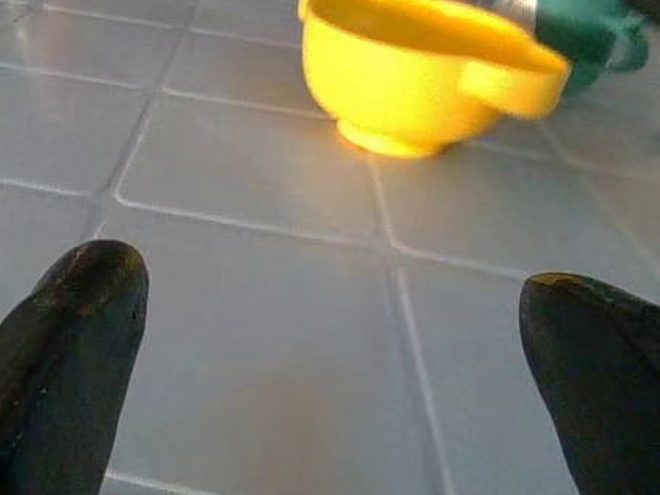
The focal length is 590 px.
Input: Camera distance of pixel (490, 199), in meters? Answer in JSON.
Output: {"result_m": 0.259}
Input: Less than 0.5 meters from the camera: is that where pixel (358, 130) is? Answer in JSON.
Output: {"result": true}
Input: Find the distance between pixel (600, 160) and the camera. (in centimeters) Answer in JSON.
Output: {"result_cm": 30.9}
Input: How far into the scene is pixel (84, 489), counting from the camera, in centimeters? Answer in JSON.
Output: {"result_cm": 7.2}
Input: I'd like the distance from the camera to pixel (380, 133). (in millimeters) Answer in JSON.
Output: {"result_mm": 258}
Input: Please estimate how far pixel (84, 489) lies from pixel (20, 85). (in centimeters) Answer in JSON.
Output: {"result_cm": 27.4}
